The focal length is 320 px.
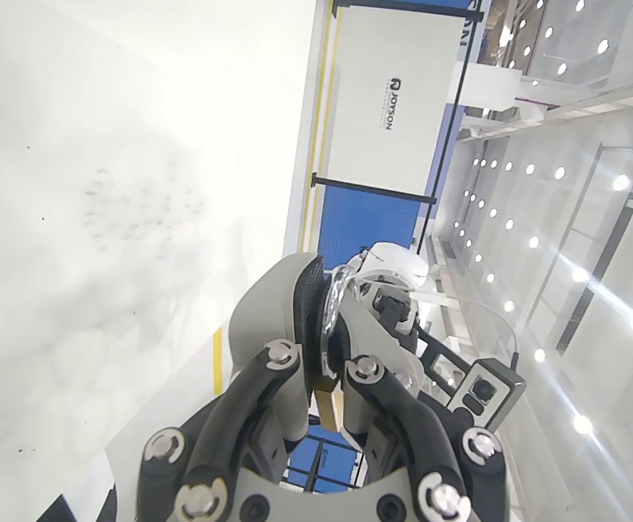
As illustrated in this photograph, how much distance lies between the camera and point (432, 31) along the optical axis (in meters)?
2.543

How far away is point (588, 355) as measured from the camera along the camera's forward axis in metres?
6.497

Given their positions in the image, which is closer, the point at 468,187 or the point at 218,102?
the point at 218,102

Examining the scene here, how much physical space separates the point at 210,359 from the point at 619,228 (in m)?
8.487

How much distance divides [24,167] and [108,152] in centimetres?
6.0

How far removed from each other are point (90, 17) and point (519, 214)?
34.566ft

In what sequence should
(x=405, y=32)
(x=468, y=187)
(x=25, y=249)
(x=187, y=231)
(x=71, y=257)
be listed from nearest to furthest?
1. (x=25, y=249)
2. (x=71, y=257)
3. (x=187, y=231)
4. (x=405, y=32)
5. (x=468, y=187)

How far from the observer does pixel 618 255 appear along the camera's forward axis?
6317mm

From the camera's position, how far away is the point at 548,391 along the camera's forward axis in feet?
22.634

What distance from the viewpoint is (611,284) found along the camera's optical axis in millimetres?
6344

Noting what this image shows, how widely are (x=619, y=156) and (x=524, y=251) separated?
9.630 ft

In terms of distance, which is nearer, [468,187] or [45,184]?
[45,184]

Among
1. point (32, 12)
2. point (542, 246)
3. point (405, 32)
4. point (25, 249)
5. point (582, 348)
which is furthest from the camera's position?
point (542, 246)

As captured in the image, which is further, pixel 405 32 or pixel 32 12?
pixel 405 32

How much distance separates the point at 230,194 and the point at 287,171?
22.2 centimetres

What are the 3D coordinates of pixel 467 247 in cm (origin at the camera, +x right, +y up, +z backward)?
(487.2, 43.5, -1021.4)

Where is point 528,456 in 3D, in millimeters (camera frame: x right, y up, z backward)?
(5049, -4628, -6863)

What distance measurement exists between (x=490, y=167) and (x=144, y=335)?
11435 millimetres

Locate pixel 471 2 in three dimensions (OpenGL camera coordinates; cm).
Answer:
(115.5, 194.2, -240.0)

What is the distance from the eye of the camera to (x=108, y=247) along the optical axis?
255 millimetres

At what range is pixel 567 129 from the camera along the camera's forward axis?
25.555 feet

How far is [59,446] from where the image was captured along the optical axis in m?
0.246

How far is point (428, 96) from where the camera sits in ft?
8.886
